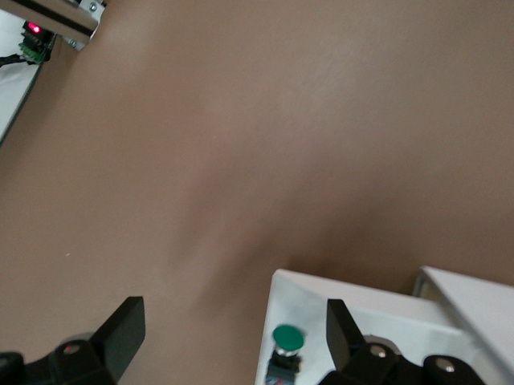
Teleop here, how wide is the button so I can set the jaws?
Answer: Around 0.039 metres, I'd say.
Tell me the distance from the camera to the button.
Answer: Looks like 0.374 metres.
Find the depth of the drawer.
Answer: It's roughly 0.305 metres from the lens.
